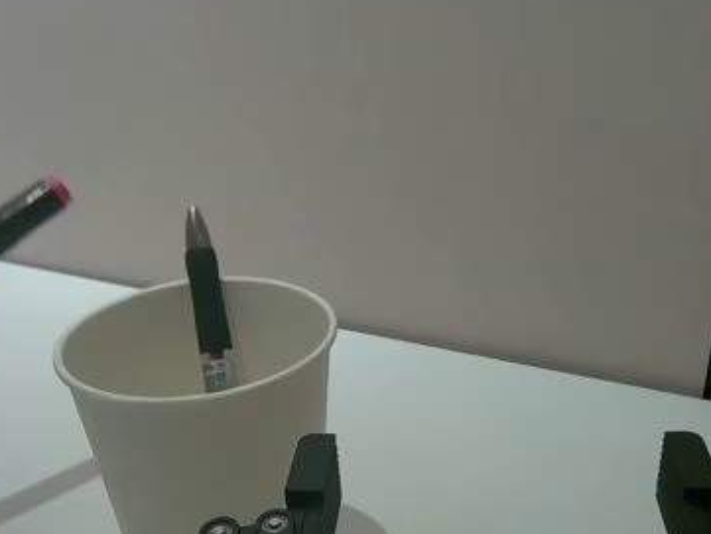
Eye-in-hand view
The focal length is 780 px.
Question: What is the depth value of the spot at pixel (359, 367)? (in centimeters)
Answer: 47.0 cm.

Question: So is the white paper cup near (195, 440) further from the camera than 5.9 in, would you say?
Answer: Yes.

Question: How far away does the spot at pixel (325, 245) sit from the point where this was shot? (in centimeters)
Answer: 50.0 cm.

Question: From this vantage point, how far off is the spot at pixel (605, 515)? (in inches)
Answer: 13.1 in.

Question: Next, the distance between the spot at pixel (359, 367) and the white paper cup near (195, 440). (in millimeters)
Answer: 247 mm.

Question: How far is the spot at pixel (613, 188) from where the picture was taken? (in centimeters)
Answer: 40.0 cm.

